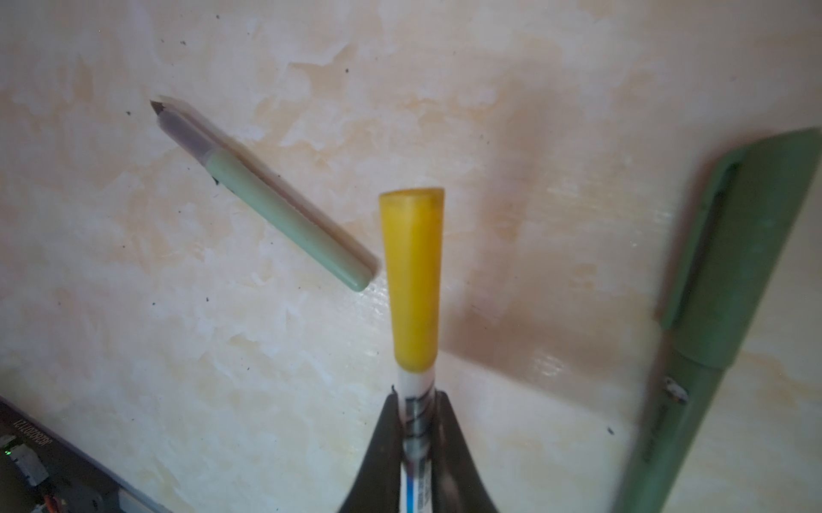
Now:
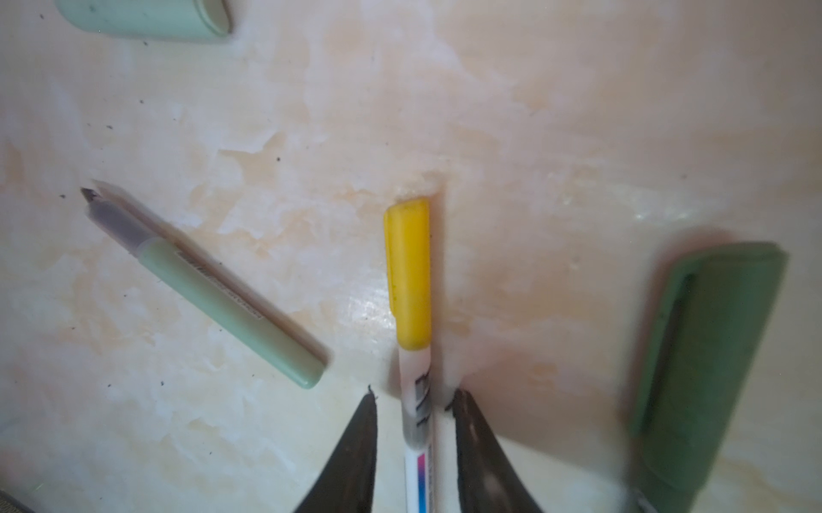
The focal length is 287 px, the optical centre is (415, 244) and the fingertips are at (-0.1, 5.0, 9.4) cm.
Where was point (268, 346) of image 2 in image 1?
[322, 250]
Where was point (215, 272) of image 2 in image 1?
[273, 184]
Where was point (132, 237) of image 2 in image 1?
[198, 146]
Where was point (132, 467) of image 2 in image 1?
[168, 386]
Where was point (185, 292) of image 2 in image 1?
[248, 199]
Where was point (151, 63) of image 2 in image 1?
out of view
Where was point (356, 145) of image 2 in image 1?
[424, 55]
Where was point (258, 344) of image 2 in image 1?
[313, 247]
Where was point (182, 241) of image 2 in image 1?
[243, 155]
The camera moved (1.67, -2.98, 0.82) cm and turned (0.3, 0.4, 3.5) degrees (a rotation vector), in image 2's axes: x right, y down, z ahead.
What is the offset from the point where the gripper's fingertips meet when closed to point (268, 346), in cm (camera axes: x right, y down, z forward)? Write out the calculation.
In image 1: (322, 250)
Lens distortion: small
With the camera's turn undone = (322, 250) rotated by (-0.3, -0.4, -3.5) degrees = (320, 257)
Shift in y = 257 − 346 = -89 px
Pixels from centre = 257 − 244 = 13 px
Depth = (focal length × move down − pixels from centre × move ahead) / shift = (287 × (-2.98) − 13 × 0.82) / (-89) = (-855.26 − 10.66) / (-89) = -865.92 / (-89) = 9.7 cm
Right of the camera ≈ -5.0 cm
Down from the camera ≈ 3.3 cm
Offset = (right, down, depth) − fingertips = (-5.0, 3.3, 9.7) − (-0.1, 5.0, 9.4) = (-4.9, -1.7, 0.3) cm
Between the fingers? maybe
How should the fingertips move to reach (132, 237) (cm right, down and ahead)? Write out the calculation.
In image 1: (198, 146)
Lens distortion: small
With the camera's turn undone = (198, 146) rotated by (-0.3, -0.4, -3.5) degrees = (190, 161)
Shift in y = 161 − 237 = -76 px
Pixels from centre = 161 − 244 = -83 px
Depth = (focal length × move down − pixels from centre × move ahead) / shift = (287 × (-2.98) − (-83) × 0.82) / (-76) = (-855.26 − (-68.06)) / (-76) = -787.2 / (-76) = 10.4 cm
Right of the camera = (x − centre x) × depth / focal length = (132 − 415) × 10.4 / 287 = -10.3 cm
Down from the camera = (y − centre y) × depth / focal length = (237 − 244) × 10.4 / 287 = -0.3 cm
Offset = (right, down, depth) − fingertips = (-10.3, -0.3, 10.4) − (-0.1, 5.0, 9.4) = (-10.2, -5.3, 1.0) cm
Between the fingers? no
